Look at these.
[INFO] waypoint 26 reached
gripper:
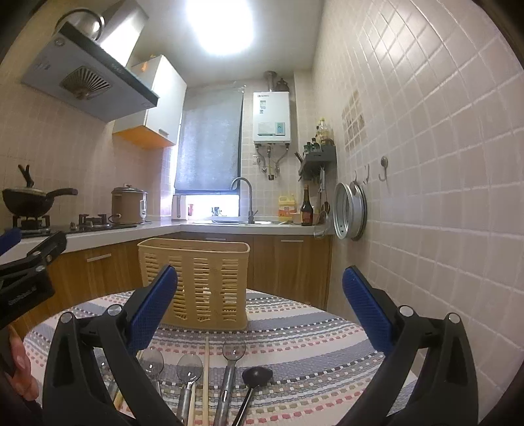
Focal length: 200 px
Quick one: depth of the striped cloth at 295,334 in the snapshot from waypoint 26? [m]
0.298 m.
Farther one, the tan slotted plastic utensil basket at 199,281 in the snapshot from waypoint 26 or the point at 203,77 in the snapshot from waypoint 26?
The point at 203,77 in the snapshot from waypoint 26.
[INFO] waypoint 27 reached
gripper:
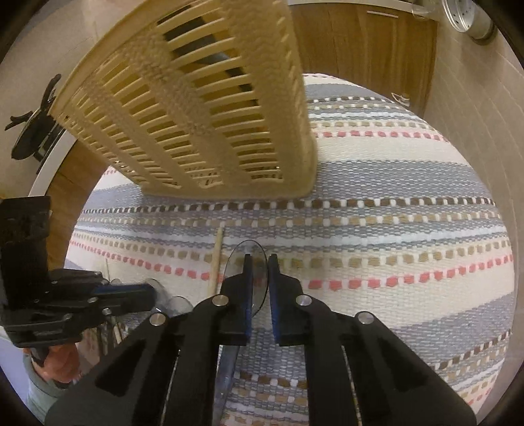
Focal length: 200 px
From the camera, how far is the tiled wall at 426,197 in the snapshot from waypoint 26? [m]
0.358 m.
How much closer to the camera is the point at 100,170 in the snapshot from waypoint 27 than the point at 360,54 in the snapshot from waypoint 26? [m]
0.084 m.
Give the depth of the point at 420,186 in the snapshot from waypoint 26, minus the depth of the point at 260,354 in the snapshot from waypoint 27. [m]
0.272 m.
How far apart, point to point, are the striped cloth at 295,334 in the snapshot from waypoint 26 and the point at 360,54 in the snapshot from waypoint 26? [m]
0.973 m.
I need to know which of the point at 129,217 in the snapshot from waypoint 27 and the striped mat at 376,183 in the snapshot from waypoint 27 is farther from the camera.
The point at 129,217 in the snapshot from waypoint 27.
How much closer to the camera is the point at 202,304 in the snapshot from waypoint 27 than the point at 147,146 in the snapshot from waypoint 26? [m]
1.538 m.
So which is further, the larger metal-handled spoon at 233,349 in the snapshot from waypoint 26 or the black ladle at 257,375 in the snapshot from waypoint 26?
The larger metal-handled spoon.
